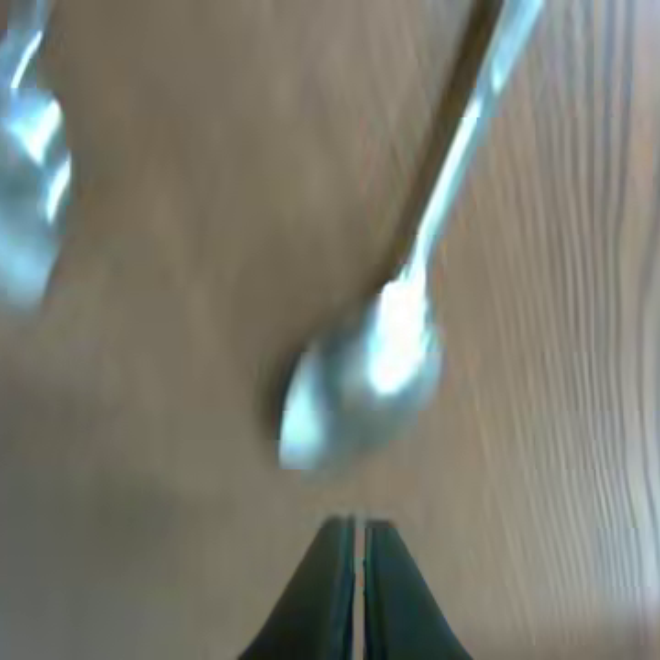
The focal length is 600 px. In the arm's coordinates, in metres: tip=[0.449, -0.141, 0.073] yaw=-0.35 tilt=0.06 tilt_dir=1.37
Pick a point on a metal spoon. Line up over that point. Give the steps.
Metal spoon: at (360, 374)
Going straight down, the gripper lands at: (357, 348)
Offset right in the image ≈ 0.001 m
Offset up in the image ≈ -0.008 m
Image right, in the arm's axes = (cos(yaw), sin(yaw)) = (cos(-0.35), sin(-0.35)) = (0.939, -0.343)
Image up, in the arm's axes = (-sin(yaw), cos(yaw)) = (0.343, 0.939)
Move = offset right × image right + offset up × image up = 0.001 × (0.939, -0.343) + (-0.008) × (0.343, 0.939) = (-0.002, -0.008) m
New position = tip + move = (0.449, -0.141) + (-0.002, -0.008) = (0.447, -0.149) m
Distance to move = √((-0.002)² + (-0.008)²) = 0.008 m
Lined up already (within 0.02 m)? 0.008 < 0.02, so yes
